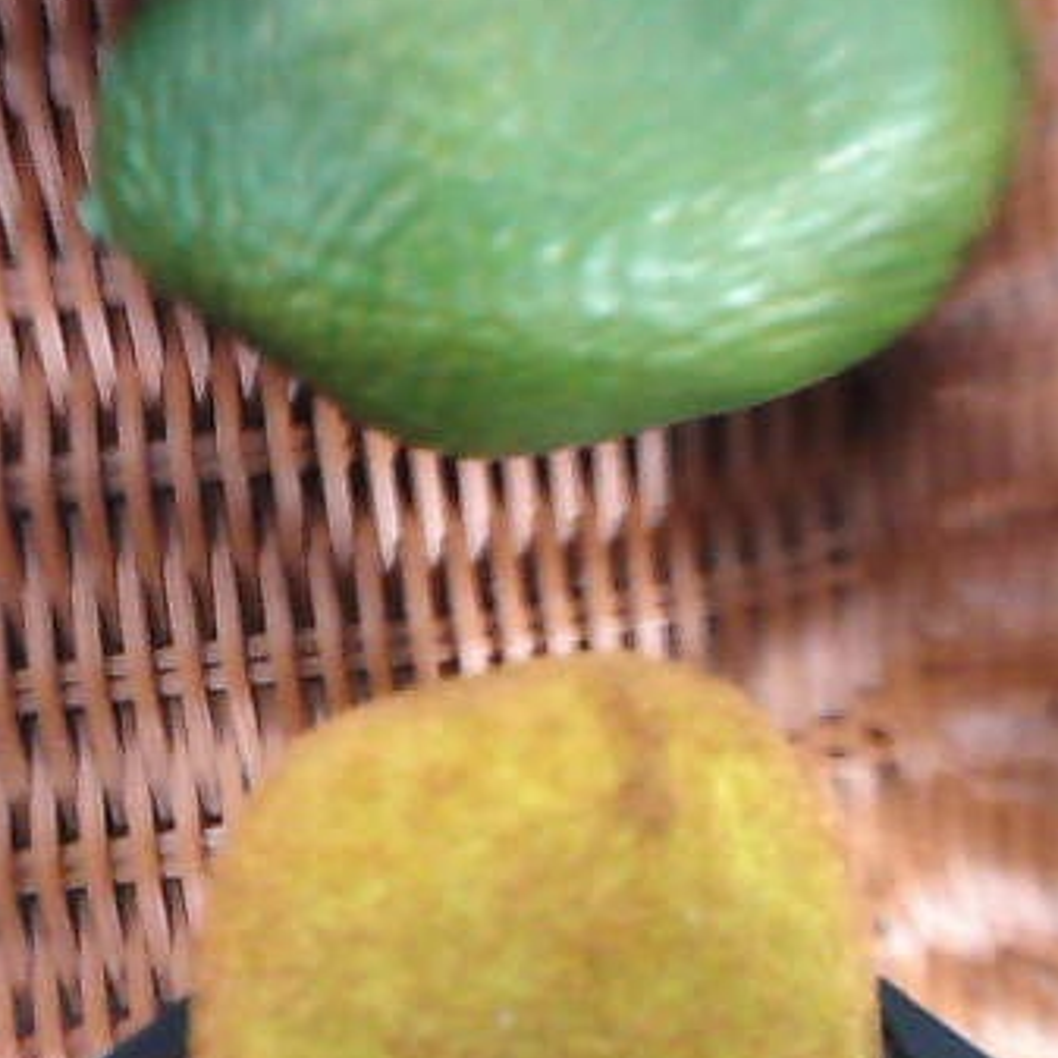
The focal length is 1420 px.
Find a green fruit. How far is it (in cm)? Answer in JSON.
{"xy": [554, 164], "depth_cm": 12.0}
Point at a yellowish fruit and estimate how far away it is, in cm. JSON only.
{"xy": [535, 1053], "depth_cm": 9.3}
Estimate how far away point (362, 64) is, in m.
0.119
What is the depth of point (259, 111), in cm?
12.3
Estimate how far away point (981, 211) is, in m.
0.134
